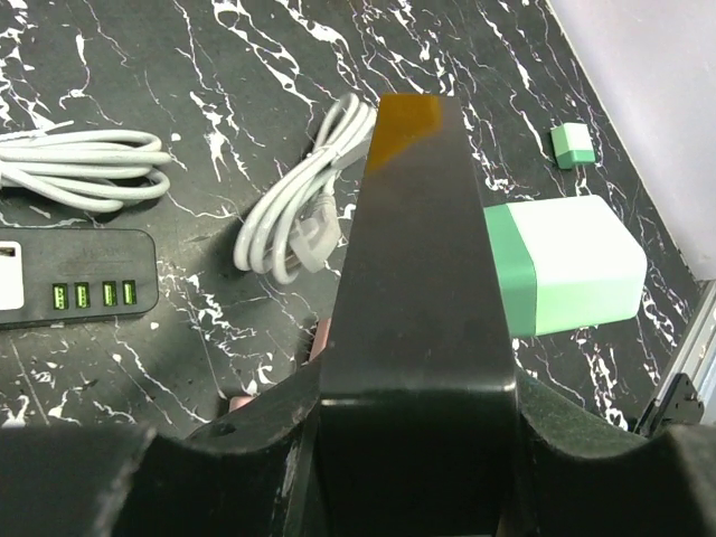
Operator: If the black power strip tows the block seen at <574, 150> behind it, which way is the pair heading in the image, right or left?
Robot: Left.
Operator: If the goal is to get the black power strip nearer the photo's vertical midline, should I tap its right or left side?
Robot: Left.
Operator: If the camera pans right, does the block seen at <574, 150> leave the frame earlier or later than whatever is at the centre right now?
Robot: Later.
